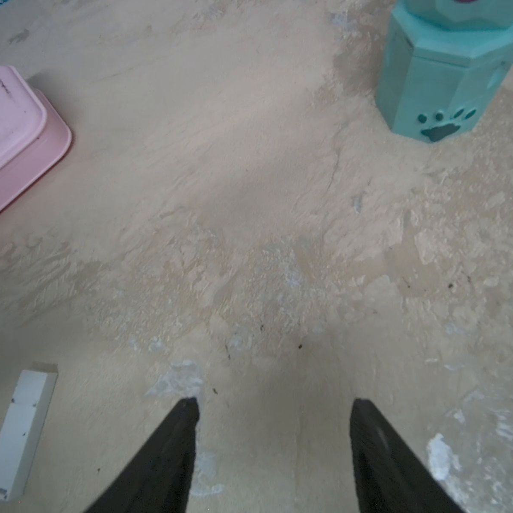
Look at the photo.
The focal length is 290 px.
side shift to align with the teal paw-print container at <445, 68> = right: 7.6 centimetres
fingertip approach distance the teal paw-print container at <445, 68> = 8.9 centimetres
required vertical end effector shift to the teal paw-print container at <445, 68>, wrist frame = up: 10.0 centimetres
